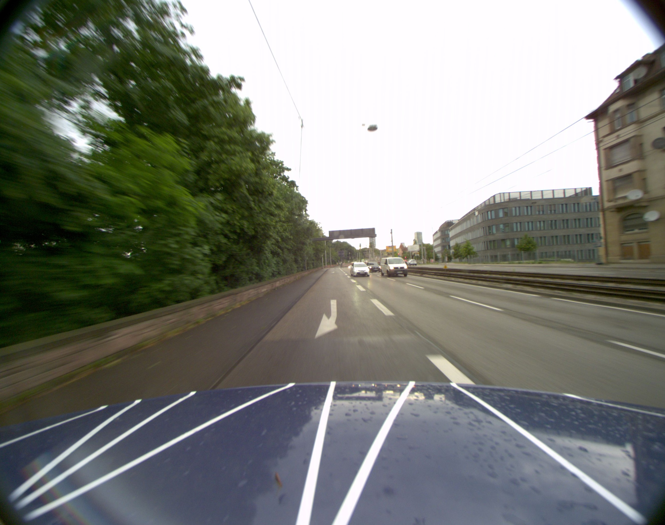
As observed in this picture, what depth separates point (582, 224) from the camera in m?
54.1

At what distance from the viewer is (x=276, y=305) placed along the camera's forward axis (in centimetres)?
923

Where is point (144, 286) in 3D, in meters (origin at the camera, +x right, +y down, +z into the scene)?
(-5.71, 0.64, 7.02)

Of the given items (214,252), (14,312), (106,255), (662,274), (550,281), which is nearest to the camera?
(14,312)

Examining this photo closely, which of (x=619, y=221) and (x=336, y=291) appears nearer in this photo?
(x=336, y=291)

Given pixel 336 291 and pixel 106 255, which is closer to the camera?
pixel 106 255

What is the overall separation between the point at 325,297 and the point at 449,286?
767 centimetres

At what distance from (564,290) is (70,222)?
1493cm

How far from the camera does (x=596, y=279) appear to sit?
42.1ft

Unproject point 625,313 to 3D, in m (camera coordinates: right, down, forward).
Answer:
(7.87, 1.30, 6.29)

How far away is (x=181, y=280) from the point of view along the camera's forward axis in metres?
6.90

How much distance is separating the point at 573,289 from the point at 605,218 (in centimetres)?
2335

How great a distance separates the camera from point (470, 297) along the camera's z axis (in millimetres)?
10066

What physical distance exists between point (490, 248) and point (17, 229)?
6931 centimetres

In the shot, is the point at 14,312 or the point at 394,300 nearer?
the point at 14,312

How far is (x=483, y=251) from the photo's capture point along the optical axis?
6009 centimetres

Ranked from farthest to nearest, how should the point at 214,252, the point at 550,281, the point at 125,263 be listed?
the point at 550,281
the point at 214,252
the point at 125,263

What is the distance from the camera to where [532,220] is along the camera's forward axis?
54.0 metres

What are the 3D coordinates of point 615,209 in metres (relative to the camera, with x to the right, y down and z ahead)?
(27.57, -5.44, 22.89)

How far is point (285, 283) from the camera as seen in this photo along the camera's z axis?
17031 mm

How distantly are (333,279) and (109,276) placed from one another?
64.1 feet

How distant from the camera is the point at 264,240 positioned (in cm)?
1151

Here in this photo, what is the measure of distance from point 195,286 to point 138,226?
242 centimetres
